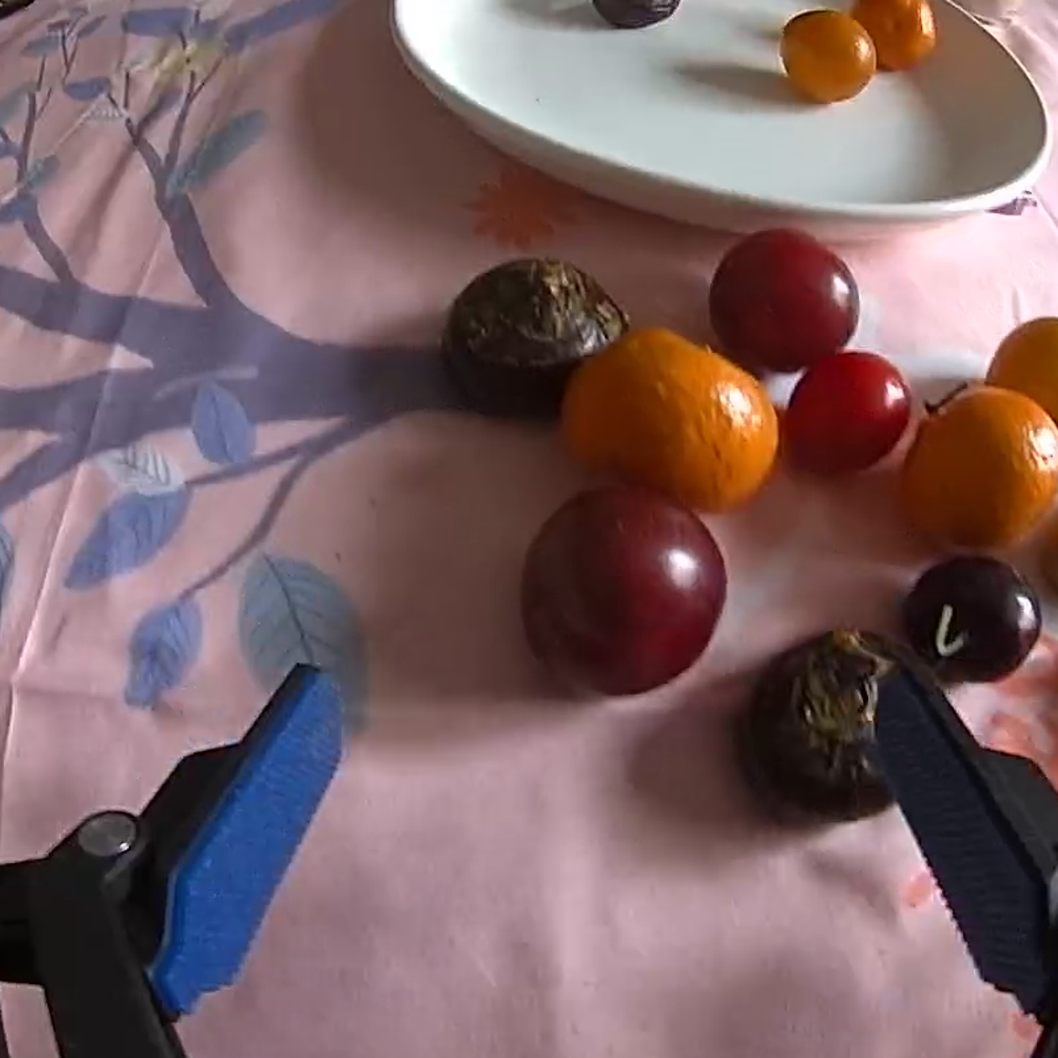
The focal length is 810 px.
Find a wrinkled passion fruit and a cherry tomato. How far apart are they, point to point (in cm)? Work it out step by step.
Wrinkled passion fruit: pixel (521, 330), depth ≈ 18.3 cm
Cherry tomato: pixel (850, 413), depth ≈ 18.3 cm
Gap across the image ≈ 7.9 cm
Depth gap = 18.3 - 18.3 = 0.0 cm
Distance = √(gap across the image² + depth gap²) = √(7.9² + 0.0²) = 7.9 cm
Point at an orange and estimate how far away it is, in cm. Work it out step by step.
Position in the image: (659, 413)
Edge pixels: (573, 375), (774, 458)
Size in the image = √((774 - 573)² + (458 - 375)²) = 217 px
Actual size ≈ 4.5 cm
Depth = focal length · actual size / size in the image = 810 · 4.5 / 217 = 16.8 cm
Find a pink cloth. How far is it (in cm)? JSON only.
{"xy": [45, 419], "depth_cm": 18.1}
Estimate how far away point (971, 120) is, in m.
0.285
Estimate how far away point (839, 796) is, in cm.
13.7
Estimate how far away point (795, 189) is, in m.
0.256
